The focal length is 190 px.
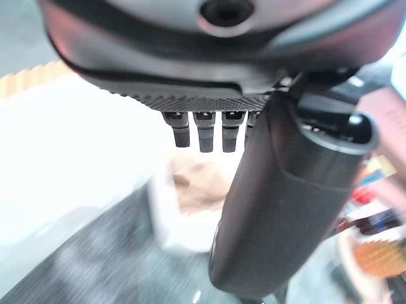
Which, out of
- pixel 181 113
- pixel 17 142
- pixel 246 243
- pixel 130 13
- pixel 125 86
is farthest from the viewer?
pixel 17 142

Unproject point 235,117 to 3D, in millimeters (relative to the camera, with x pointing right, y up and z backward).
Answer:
(16, 29, -130)

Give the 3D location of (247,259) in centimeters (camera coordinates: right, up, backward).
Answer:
(1.6, -4.5, -8.7)

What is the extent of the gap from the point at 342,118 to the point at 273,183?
0.030 meters

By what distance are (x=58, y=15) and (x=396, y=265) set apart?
28.21 inches

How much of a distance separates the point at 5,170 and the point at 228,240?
724 mm

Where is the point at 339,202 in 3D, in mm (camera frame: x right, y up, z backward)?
(43, -14, -65)

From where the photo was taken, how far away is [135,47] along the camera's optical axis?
4.7 cm

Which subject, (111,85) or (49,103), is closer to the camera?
(111,85)

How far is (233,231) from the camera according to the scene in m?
0.087

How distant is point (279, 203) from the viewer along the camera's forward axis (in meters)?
0.068

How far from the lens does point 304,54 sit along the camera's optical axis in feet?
0.153

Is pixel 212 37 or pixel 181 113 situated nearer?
pixel 212 37

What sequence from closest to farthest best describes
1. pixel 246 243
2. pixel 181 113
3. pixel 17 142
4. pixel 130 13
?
pixel 130 13
pixel 246 243
pixel 181 113
pixel 17 142

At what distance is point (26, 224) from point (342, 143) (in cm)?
69.5

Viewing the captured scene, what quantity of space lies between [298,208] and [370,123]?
0.037m

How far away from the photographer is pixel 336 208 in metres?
0.066

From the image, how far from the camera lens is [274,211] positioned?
70 mm

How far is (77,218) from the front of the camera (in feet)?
1.834

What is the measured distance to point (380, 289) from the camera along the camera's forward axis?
1.698ft

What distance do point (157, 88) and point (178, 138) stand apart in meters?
0.092

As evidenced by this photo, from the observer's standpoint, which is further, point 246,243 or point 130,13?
point 246,243

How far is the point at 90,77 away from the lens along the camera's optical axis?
0.057 metres
